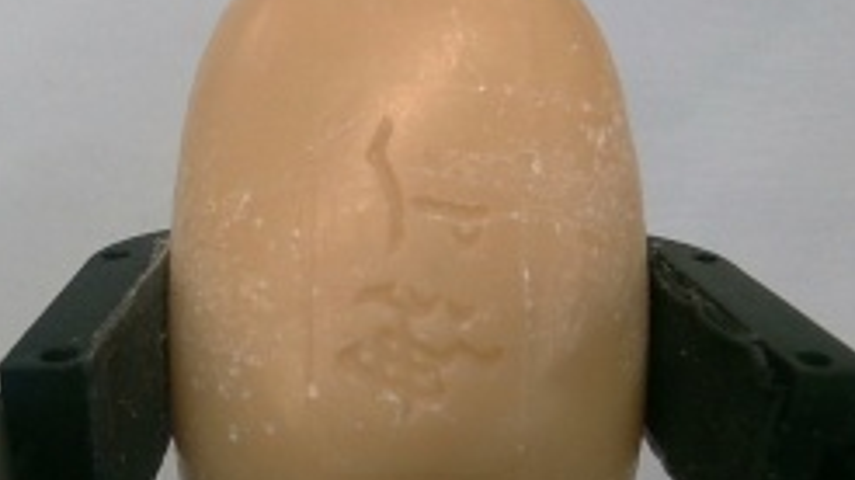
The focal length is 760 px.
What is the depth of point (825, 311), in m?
0.18
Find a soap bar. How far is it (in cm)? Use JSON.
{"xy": [408, 234], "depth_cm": 8.1}
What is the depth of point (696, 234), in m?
0.18
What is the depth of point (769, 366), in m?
0.08
